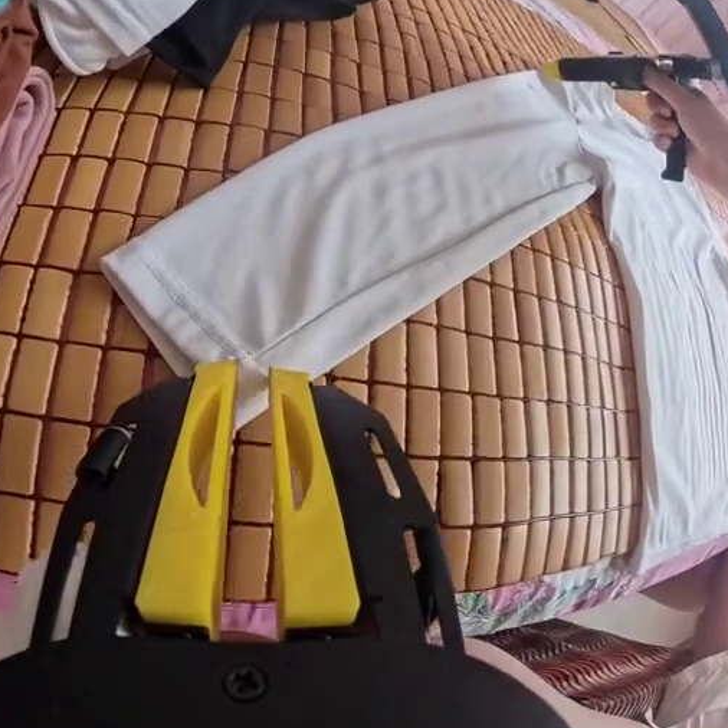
- depth reading for pixel x=383, y=146: 282 mm
- true distance pixel x=412, y=95 to pixel x=548, y=584: 412 mm
- pixel x=266, y=114 camera range: 251 mm
- pixel x=170, y=531 vs pixel x=548, y=584 farther: pixel x=548, y=584
